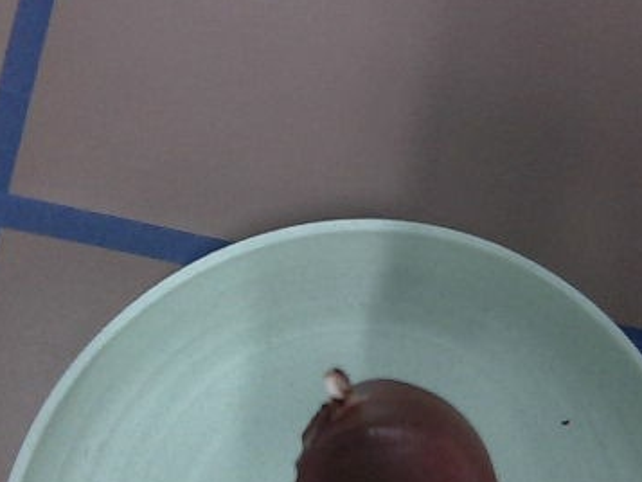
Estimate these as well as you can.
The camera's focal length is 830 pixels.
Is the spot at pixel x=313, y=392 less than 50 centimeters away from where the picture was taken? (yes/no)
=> Yes.
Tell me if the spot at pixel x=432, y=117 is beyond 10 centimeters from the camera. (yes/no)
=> Yes.
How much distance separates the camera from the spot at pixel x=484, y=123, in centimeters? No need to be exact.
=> 26 centimeters.
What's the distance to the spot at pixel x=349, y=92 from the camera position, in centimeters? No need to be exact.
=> 26 centimeters.
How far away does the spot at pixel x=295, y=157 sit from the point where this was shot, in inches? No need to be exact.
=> 10 inches.
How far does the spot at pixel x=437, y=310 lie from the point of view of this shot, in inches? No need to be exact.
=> 10 inches.
